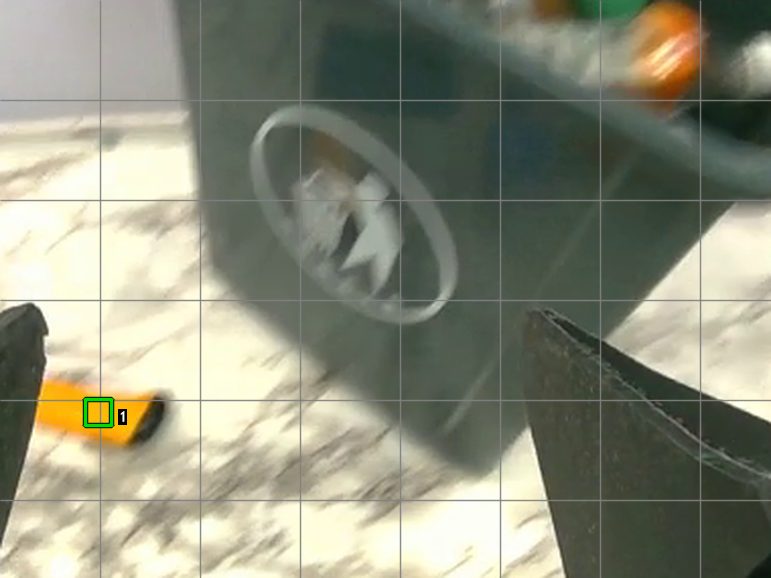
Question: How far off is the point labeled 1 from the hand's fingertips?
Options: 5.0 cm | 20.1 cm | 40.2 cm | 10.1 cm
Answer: 40.2 cm

